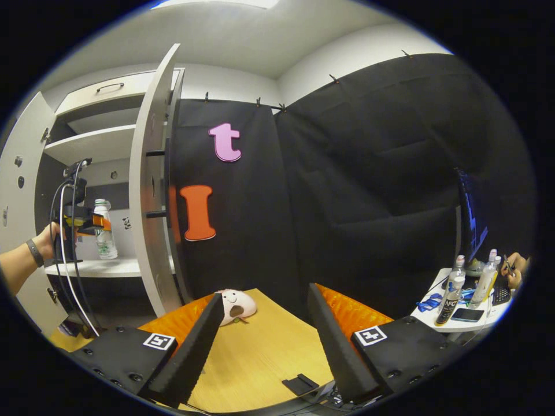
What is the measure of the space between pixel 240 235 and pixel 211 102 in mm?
981

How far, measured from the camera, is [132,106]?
16.21 inches

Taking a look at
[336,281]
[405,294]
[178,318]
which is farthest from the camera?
[336,281]

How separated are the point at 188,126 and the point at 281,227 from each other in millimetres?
862

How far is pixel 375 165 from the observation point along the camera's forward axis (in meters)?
0.805

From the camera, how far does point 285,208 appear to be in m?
1.101

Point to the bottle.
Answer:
(103, 237)

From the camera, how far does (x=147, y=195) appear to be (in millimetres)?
222

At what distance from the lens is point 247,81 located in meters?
1.703

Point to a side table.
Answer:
(458, 325)

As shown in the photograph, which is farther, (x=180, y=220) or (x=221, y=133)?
(x=221, y=133)

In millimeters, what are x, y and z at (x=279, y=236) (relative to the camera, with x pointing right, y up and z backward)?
(13, -183, -1056)

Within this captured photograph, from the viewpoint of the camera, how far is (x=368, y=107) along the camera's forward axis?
2.568ft

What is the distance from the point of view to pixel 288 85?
178.3 centimetres

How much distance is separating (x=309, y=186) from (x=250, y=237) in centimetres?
46.8

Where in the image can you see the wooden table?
[259, 358]

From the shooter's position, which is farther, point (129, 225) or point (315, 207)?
point (315, 207)

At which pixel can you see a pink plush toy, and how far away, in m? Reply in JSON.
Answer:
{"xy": [234, 304], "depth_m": 0.587}

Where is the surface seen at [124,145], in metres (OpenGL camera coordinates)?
(-0.523, 0.254, -0.448)

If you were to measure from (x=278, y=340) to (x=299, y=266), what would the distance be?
2.064ft

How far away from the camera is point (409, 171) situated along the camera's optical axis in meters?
0.684
